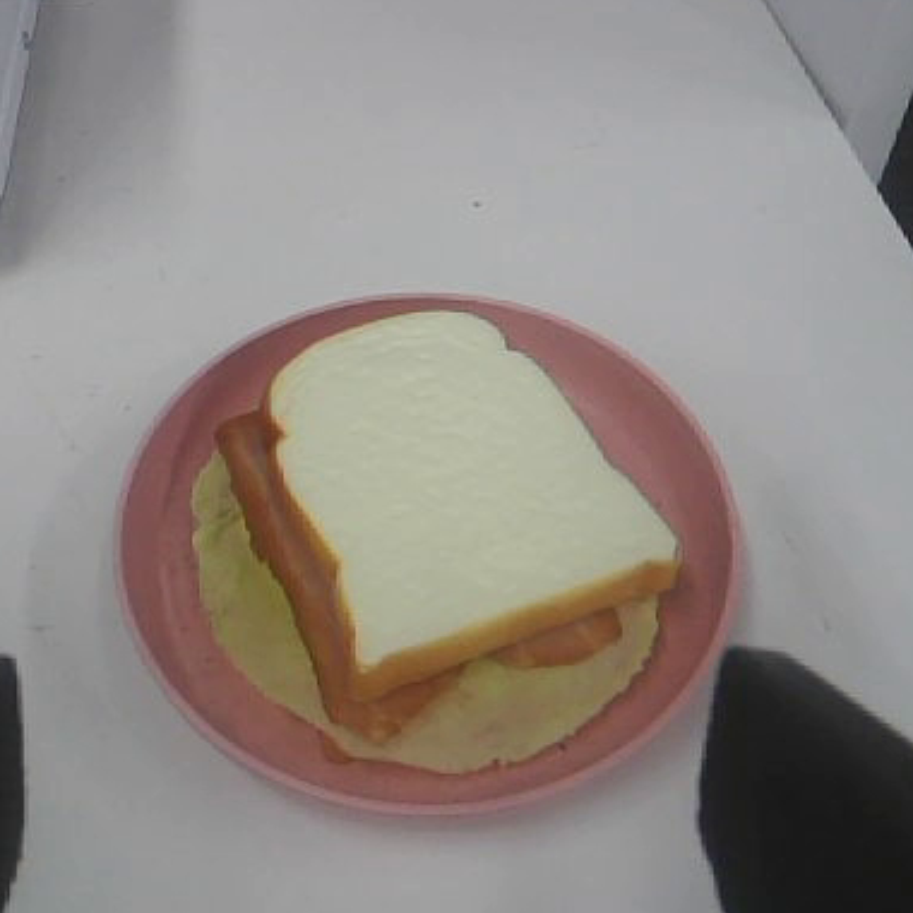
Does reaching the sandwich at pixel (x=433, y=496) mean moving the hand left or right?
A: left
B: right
B: right
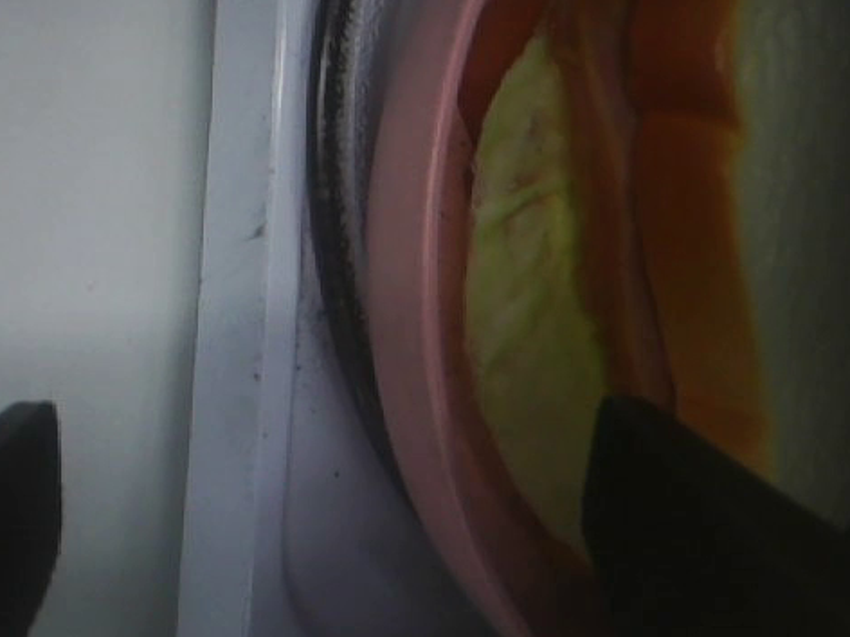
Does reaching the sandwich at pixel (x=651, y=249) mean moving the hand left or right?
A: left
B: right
B: right
